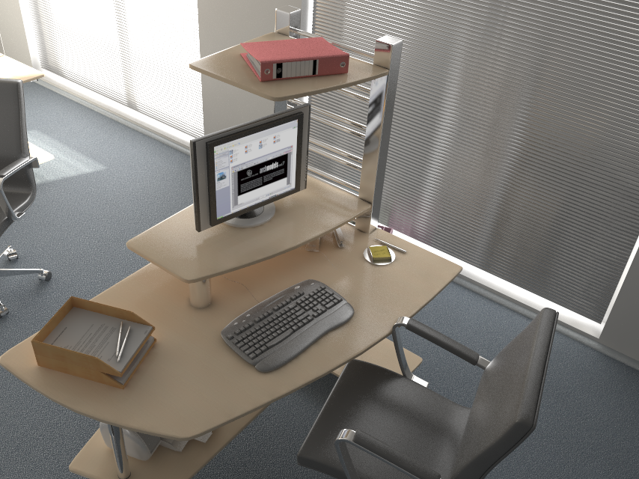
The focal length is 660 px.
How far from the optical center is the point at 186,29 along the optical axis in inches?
170

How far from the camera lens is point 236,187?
2446mm

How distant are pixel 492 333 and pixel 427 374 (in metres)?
0.49

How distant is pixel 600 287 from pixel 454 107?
3.82ft

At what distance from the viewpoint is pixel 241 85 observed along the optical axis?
2.22 metres

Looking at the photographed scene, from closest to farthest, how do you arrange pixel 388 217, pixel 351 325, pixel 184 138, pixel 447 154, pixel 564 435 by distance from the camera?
pixel 351 325 → pixel 564 435 → pixel 447 154 → pixel 388 217 → pixel 184 138

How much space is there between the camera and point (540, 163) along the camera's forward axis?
3226 millimetres

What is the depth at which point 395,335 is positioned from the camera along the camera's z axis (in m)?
2.39

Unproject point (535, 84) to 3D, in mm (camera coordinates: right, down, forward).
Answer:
(997, -717, 3066)

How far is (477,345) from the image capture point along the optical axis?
3.38 m

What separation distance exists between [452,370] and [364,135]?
1.29 m

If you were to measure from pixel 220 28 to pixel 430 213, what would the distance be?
1694mm

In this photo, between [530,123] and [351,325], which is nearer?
[351,325]

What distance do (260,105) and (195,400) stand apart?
243 cm

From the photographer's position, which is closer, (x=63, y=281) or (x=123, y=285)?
(x=123, y=285)

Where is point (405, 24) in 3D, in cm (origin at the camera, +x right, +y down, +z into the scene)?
(43, -108, 333)

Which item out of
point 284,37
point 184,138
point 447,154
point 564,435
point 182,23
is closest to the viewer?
point 284,37

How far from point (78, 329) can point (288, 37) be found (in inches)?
52.9

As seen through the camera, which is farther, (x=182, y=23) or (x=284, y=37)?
(x=182, y=23)

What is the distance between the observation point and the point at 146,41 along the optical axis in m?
4.61

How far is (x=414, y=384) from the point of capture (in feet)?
8.03

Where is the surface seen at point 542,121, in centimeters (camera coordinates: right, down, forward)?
(105, -55, 313)

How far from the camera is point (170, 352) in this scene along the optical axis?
87.9 inches
